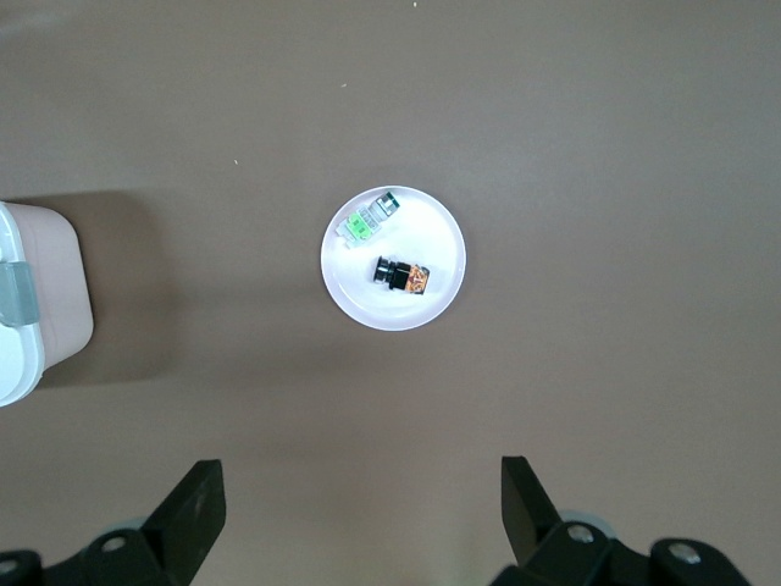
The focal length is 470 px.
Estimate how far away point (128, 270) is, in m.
0.630
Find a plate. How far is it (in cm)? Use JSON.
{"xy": [421, 235], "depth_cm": 61.3}
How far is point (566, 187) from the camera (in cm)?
60.4
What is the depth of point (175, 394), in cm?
65.6
